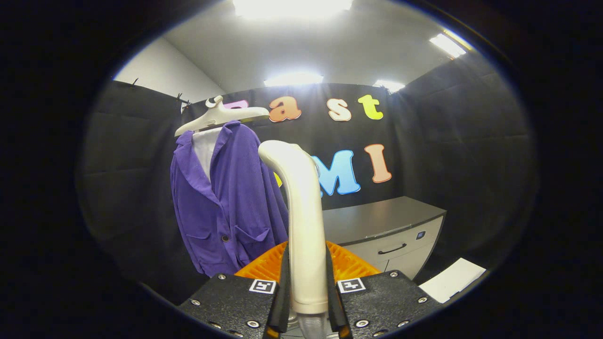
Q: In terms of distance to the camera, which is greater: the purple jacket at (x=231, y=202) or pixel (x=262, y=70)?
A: I think pixel (x=262, y=70).
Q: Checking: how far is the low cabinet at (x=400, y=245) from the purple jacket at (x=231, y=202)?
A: About 528 mm.
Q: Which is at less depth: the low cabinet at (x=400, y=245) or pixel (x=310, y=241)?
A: Pixel (x=310, y=241), I think.
